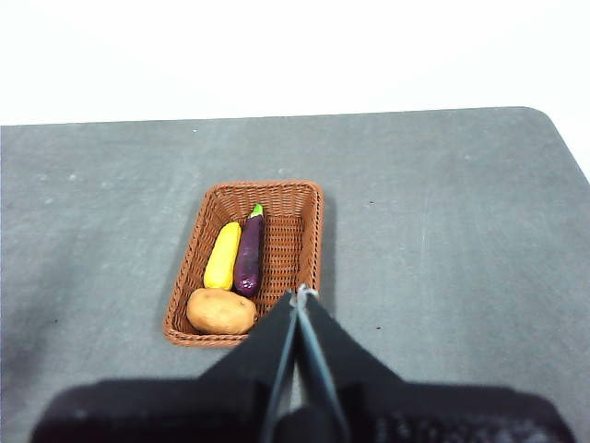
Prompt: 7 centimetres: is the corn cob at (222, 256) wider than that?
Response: No

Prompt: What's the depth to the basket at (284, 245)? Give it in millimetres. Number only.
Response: 655

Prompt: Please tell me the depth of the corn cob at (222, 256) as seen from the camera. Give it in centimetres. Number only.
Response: 58.7

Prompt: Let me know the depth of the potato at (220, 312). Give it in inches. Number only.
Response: 20.2

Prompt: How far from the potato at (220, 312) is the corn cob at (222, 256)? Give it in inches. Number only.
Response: 3.9

